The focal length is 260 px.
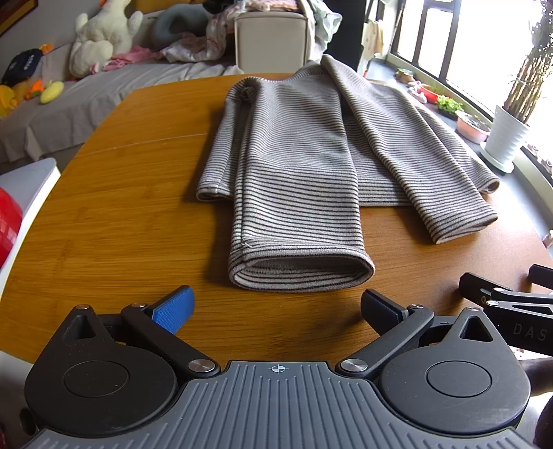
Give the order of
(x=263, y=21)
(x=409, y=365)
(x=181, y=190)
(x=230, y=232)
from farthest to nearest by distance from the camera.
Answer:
(x=263, y=21) → (x=181, y=190) → (x=230, y=232) → (x=409, y=365)

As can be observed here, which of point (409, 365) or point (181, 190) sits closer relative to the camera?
point (409, 365)

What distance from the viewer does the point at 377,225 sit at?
0.650 ft

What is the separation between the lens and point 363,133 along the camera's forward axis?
0.271 meters

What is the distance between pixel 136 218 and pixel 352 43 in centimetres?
143.1

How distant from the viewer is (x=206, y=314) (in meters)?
0.145

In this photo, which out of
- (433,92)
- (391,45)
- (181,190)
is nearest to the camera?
(181,190)

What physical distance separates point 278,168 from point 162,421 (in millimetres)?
194

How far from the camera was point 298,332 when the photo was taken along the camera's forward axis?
140mm

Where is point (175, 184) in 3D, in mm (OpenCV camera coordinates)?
(-94, -39, 224)

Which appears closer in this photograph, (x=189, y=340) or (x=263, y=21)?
(x=189, y=340)

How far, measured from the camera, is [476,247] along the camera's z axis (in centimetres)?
18.5

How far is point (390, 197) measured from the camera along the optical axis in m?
0.212

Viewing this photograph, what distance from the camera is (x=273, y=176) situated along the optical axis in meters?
0.203

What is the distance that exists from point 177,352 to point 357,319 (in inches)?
4.42

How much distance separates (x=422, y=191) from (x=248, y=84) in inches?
10.01

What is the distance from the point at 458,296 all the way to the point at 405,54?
3938mm

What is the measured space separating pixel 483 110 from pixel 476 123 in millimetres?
289

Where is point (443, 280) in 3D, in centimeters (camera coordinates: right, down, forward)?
(12.6, 4.0, 16.3)

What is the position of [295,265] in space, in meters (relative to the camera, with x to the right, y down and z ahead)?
(0.012, 0.023, 0.158)

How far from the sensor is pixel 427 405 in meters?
0.040

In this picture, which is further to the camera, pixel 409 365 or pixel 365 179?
pixel 365 179

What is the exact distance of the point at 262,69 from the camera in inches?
30.08
